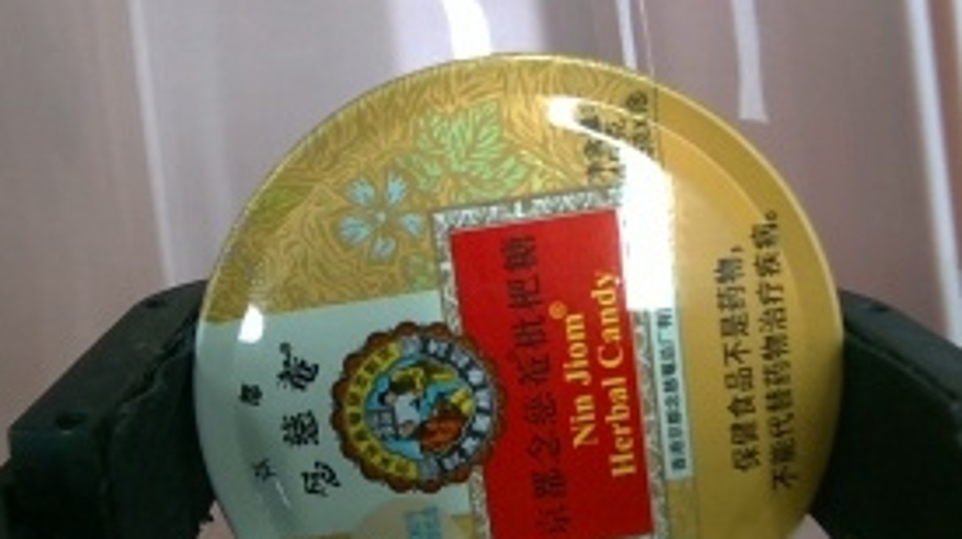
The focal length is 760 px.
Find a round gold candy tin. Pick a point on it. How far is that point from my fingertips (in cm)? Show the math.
Where the fingertips would meet: pixel (496, 320), depth ≈ 11.2 cm
Round gold candy tin: pixel (515, 355), depth ≈ 7.8 cm
Forward = object depth - fingertip depth = 7.8 - 11.2 = -3.4 cm
Right of the fingertips ≈ -0.1 cm
Down from the fingertips ≈ 0.2 cm
Straight-line distance = sqrt(forward^2 + right^2 + down^2) = sqrt((-3.4)^2 + (-0.1)^2 + 0.2^2) = 3.4 cm
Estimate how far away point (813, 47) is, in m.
0.14
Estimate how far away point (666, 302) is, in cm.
7.8
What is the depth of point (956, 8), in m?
0.12
